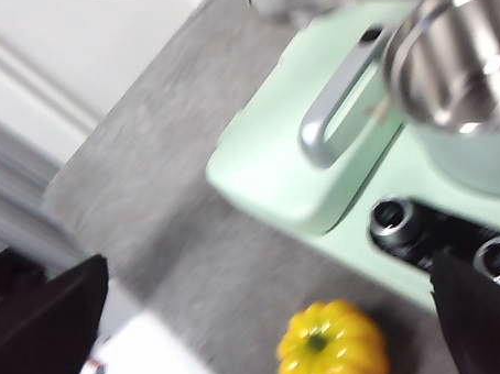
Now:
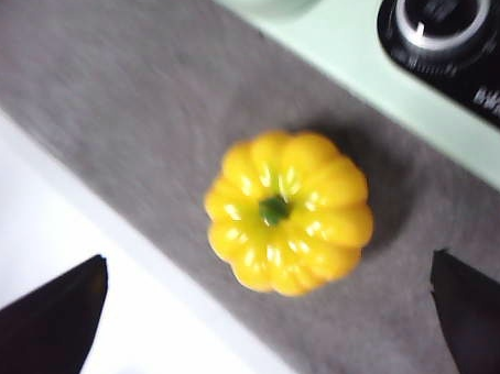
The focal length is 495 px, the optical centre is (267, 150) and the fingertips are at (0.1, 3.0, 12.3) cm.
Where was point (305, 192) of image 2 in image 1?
[334, 329]
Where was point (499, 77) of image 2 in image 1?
[431, 250]
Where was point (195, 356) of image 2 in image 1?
out of view
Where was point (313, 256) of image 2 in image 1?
out of view
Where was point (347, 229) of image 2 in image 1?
[361, 353]
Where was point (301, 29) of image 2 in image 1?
[328, 238]
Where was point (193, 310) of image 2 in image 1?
out of view
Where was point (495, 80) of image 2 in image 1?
[429, 252]
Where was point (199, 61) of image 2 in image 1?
[283, 278]
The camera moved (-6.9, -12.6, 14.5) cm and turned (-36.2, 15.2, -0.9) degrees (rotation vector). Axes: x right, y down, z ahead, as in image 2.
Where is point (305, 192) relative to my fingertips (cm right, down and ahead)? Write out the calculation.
Same point in image 1: (334, 329)
Lens distortion: small
Without the rotation = (334, 329) rotated by (36.2, -15.2, 0.9) degrees = (197, 3)
Parallax in y = 3 - 192 = -189 px
Pixels from centre = 3 - 150 = -147 px
Depth = (focal length * move down - pixels from centre * move ahead) / parallax = (495 * (-12.6) - (-147) * 14.5) / (-189) = (-6237 - (-2131.5)) / (-189) = -4105.5 / (-189) = 21.7 cm
Right of the camera = (x - centre x) * depth / focal length = (305 - 267) * 21.7 / 495 = 1.7 cm
Down from the camera = (y - centre y) * depth / focal length = (192 - 150) * 21.7 / 495 = 1.8 cm
From the fingertips = (right, down, depth) - fingertips = (1.7, 1.8, 21.7) - (0.1, 3.0, 12.3) = (1.6, -1.2, 9.4) cm
Would closing now pinch that exact spot? no
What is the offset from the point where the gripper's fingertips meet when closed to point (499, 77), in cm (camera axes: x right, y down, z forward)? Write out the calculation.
Same point in image 1: (431, 250)
Lens distortion: small
Without the rotation = (431, 250) rotated by (36.2, -15.2, 0.9) degrees = (298, -76)
Parallax in x = 298 - 499 = -201 px
Pixels from centre = 298 - 267 = 31 px
Depth = (focal length * move right - pixels from centre * move ahead) / parallax = (495 * (-6.9) - 31 * 14.5) / (-201) = (-3415.5 - 449.5) / (-201) = -3865 / (-201) = 19.2 cm
Right of the camera = (x - centre x) * depth / focal length = (499 - 267) * 19.2 / 495 = 9.0 cm
Down from the camera = (y - centre y) * depth / focal length = (77 - 150) * 19.2 / 495 = -2.8 cm
From the fingertips = (right, down, depth) - fingertips = (9.0, -2.8, 19.2) - (0.1, 3.0, 12.3) = (8.9, -5.8, 6.9) cm
Would closing now pinch that exact spot? no
